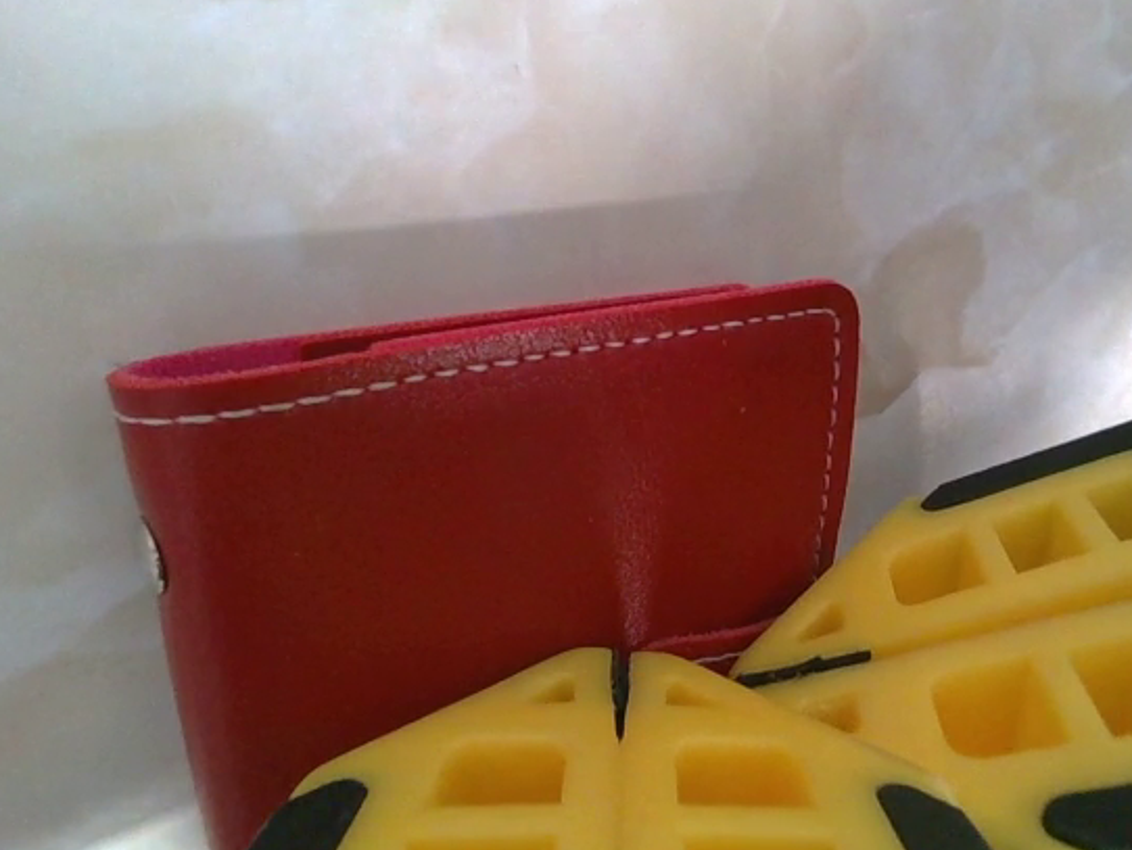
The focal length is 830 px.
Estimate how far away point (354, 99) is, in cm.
7.9
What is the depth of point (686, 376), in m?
0.086
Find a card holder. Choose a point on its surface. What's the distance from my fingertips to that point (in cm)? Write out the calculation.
Where the fingertips would meet: pixel (622, 695), depth ~ 9.4 cm
Card holder: pixel (485, 493), depth ~ 7.9 cm
Forward = object depth - fingertip depth = 7.9 - 9.4 = -1.5 cm
Right of the fingertips ~ -1.3 cm
Down from the fingertips ~ -2.5 cm
Distance = sqrt(forward**2 + right**2 + down**2) = sqrt((-1.5)**2 + (-1.3)**2 + (-2.5)**2) = 3.2 cm
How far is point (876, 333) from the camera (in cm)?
12.3
